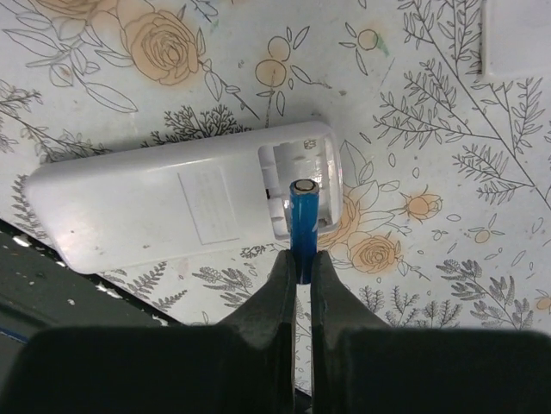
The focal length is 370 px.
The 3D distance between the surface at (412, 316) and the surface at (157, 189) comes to 179 mm.
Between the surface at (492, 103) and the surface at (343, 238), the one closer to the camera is the surface at (492, 103).
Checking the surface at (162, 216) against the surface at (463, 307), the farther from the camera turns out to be the surface at (463, 307).
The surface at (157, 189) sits 162 mm from the camera.
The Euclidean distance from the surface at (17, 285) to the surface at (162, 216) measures 101 mm.
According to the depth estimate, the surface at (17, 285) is 206 mm from the camera.
